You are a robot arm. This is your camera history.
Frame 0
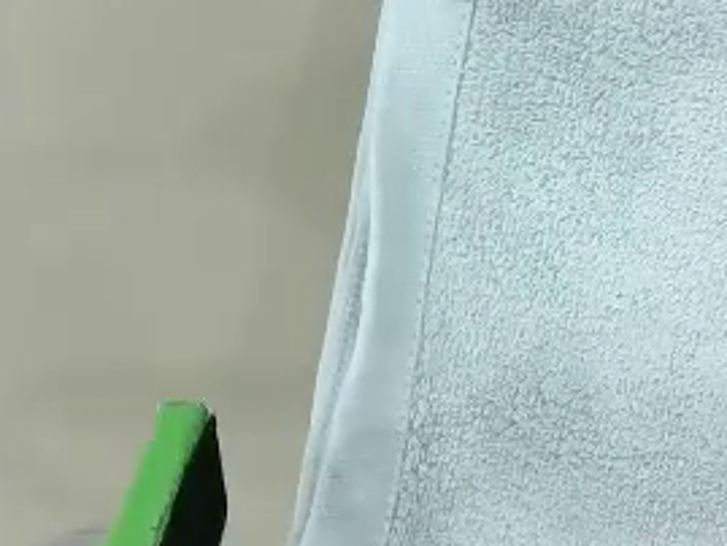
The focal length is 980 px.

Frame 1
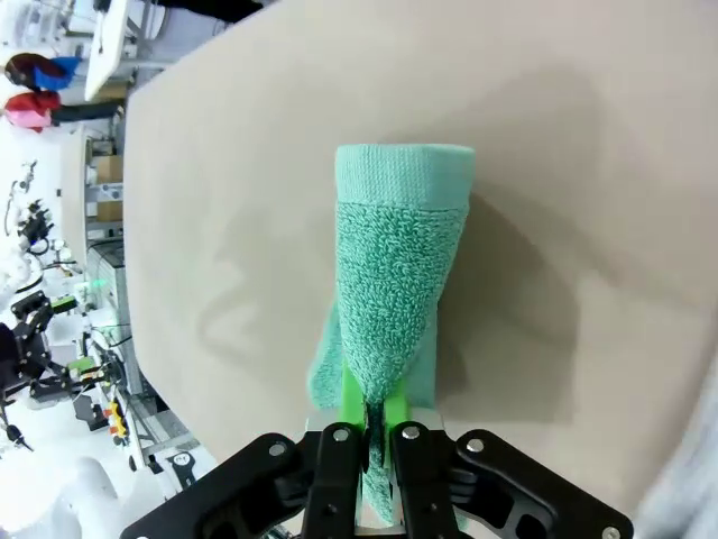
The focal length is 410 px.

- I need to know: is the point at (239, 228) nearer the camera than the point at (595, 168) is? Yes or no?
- No
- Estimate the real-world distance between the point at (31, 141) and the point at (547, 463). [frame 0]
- It's about 6.6 inches.
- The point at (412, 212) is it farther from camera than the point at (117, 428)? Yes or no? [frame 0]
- No
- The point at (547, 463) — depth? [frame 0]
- Looks like 8.7 inches.
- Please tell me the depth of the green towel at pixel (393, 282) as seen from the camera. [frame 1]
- Maybe 4.8 inches.
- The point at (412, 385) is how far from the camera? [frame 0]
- Around 8.7 inches.
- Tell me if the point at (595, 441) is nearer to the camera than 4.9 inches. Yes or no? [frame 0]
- No
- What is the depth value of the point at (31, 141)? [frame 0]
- It's 10.7 inches away.
